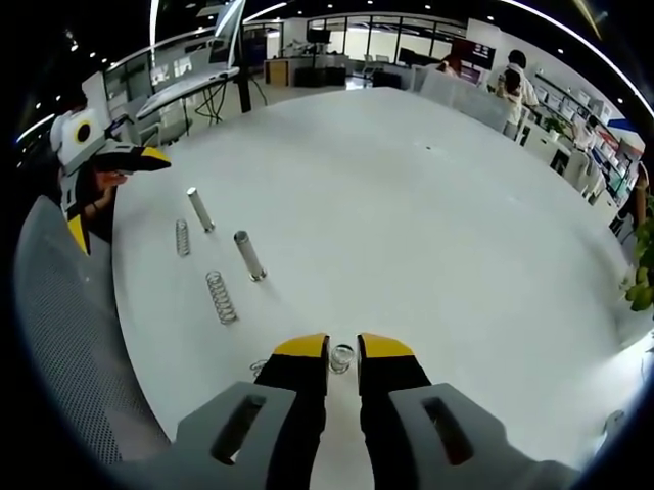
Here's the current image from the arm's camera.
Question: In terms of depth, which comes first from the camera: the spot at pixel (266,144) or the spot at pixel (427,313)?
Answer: The spot at pixel (427,313) is the nearer one.

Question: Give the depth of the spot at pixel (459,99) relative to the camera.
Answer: 29.4 inches from the camera.

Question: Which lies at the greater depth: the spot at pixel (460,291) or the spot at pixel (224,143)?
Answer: the spot at pixel (224,143)

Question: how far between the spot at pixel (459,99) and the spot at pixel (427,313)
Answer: Roughly 42.2 inches in a straight line.

